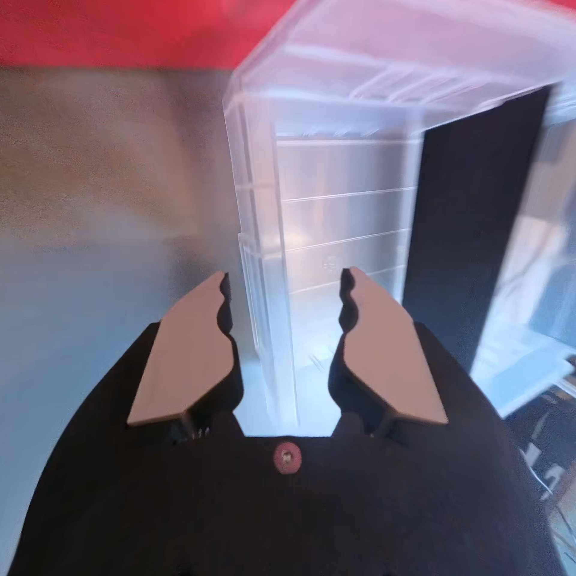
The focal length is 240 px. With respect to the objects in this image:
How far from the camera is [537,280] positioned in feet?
1.137

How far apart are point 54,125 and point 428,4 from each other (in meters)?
0.152

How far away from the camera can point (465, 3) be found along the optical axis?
2.61 inches

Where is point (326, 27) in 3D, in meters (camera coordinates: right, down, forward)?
(0.011, -0.073, 0.067)

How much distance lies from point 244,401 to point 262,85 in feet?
0.701

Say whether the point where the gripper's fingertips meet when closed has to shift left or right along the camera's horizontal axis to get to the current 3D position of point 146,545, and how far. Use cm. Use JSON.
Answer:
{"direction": "left", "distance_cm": 2.2}

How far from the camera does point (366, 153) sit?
180mm

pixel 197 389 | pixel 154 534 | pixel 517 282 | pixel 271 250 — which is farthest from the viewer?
pixel 517 282

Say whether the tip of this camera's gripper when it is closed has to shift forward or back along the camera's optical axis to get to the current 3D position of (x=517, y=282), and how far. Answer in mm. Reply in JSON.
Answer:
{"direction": "forward", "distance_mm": 175}

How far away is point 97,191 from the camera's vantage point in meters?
0.125

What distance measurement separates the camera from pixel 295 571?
0.121 ft

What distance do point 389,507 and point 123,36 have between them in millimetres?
170

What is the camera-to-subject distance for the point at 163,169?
0.438 feet

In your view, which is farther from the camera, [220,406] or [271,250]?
[271,250]

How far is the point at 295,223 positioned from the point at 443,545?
0.537ft

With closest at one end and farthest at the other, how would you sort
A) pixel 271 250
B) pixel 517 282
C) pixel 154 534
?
1. pixel 154 534
2. pixel 271 250
3. pixel 517 282

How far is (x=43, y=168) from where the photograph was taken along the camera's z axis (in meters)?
0.114

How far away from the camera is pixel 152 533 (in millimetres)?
40

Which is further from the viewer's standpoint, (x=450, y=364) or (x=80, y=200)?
(x=80, y=200)

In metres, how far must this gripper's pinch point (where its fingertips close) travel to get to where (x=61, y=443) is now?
0.112

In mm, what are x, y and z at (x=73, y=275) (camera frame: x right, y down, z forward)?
(-117, -7, 132)

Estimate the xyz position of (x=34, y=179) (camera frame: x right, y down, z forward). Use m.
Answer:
(-0.119, -0.051, 0.114)

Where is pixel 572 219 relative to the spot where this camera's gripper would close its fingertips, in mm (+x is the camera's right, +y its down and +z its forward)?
(394, -86, 189)

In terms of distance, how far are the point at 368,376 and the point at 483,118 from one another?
17.9cm

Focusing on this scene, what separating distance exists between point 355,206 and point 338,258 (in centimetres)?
4.2

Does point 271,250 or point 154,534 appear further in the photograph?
point 271,250

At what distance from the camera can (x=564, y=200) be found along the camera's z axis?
317 millimetres
